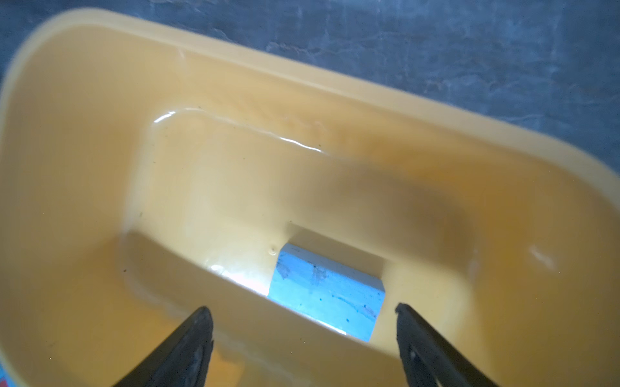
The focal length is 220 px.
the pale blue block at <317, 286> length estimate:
5.9 cm
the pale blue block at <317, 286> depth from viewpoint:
11.9 cm
